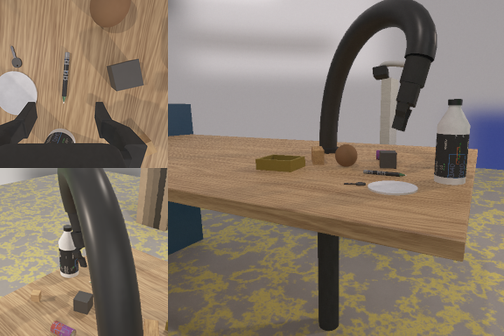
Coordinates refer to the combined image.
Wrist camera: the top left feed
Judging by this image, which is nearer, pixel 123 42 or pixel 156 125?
pixel 123 42

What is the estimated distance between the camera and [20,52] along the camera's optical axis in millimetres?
236

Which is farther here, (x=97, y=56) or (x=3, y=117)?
(x=3, y=117)

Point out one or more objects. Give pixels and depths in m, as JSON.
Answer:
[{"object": "pen", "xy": [65, 75], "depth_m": 0.231}, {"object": "key", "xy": [16, 59], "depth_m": 0.235}, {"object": "ball", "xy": [109, 11], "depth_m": 0.168}, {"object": "cube", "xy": [125, 75], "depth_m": 0.193}, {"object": "block", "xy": [149, 144], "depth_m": 0.230}, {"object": "coaster", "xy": [15, 91], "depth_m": 0.245}]

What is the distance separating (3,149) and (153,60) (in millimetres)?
264

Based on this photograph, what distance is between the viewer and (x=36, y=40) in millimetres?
232

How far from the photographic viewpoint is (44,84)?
24.5cm

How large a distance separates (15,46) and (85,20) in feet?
0.525

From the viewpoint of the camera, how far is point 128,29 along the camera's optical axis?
0.738 feet

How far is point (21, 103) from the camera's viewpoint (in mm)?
249

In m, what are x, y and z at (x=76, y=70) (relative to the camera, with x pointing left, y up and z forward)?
(0.017, 0.028, 0.239)

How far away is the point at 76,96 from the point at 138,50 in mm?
156

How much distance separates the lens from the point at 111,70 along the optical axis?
0.634 ft

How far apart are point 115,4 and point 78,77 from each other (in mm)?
139

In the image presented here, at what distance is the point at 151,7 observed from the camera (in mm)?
219

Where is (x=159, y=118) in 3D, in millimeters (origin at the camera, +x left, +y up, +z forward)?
(-158, -73, 249)

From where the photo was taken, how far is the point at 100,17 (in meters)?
0.178
